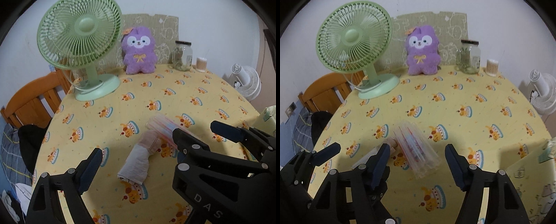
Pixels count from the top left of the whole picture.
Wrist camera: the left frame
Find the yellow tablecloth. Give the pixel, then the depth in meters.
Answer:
(120,106), 0.260 meters

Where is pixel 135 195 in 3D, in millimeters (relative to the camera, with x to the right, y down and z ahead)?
(-6, 104, 122)

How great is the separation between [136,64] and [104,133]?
0.302 metres

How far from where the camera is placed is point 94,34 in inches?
6.15

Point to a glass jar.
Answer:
(182, 55)

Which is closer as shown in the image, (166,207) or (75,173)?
(75,173)

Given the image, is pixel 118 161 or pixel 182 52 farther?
pixel 182 52

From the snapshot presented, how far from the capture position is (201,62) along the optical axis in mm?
388

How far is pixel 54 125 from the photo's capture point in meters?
0.231

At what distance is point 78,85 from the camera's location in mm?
328

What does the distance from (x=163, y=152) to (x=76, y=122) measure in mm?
214

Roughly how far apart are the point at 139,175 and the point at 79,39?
0.894 feet

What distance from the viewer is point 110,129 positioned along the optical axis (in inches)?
8.30

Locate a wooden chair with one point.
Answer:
(31,102)

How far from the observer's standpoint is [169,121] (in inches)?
7.11

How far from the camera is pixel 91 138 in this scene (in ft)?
0.644

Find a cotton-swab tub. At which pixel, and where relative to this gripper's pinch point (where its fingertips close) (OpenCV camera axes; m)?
(201, 64), offset (0.300, -0.305, 0.264)

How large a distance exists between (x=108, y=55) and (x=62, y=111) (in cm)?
33.0

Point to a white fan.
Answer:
(246, 81)

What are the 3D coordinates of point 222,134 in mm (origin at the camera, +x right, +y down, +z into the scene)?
(116, 20, 114)

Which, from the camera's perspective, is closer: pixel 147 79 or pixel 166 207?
pixel 166 207

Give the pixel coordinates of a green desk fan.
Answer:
[80, 41]

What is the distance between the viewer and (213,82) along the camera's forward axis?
1.119 ft
